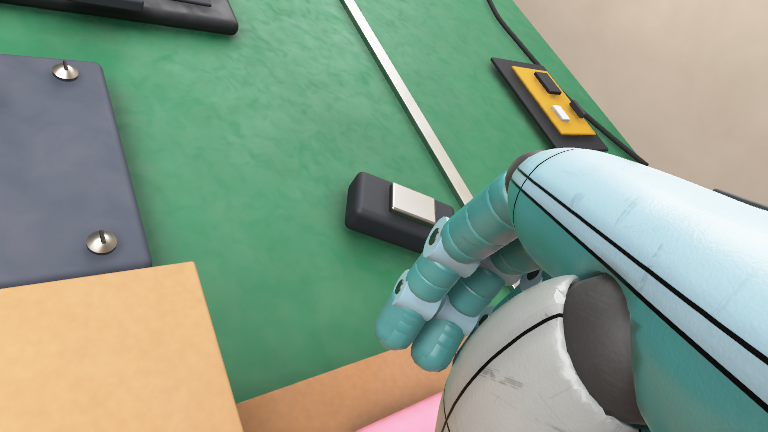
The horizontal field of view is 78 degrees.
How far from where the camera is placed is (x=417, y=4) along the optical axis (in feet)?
3.864

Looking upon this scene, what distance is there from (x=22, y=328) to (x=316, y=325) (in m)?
0.341

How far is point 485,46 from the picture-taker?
48.46 inches

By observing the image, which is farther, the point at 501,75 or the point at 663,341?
the point at 501,75

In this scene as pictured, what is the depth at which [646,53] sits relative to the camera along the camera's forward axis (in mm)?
1986

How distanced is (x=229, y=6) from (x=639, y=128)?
185.1 cm

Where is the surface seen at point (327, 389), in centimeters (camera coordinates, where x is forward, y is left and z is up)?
(37.0, 4.4, -13.5)

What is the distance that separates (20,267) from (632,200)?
1.511ft

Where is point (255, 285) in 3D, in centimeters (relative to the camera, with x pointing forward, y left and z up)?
(52.7, 14.2, -7.7)

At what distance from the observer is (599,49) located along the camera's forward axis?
2137 mm

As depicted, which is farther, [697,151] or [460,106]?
[697,151]

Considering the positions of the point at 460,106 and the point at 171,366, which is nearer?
the point at 171,366

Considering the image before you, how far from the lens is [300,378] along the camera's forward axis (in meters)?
0.491

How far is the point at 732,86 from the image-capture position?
1767mm

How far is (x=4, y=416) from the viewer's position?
192 millimetres

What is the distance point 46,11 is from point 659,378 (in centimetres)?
76.9

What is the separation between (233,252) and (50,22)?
38.4 cm

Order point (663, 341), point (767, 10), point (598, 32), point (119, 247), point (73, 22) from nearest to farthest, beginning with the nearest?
point (663, 341)
point (119, 247)
point (73, 22)
point (767, 10)
point (598, 32)

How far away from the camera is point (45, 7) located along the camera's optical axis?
600mm

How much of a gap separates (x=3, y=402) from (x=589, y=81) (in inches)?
93.59

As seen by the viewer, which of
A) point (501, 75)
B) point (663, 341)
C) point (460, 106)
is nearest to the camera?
point (663, 341)

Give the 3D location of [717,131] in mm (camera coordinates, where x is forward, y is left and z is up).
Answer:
(1817, -1271, 322)

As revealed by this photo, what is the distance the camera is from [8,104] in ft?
1.538
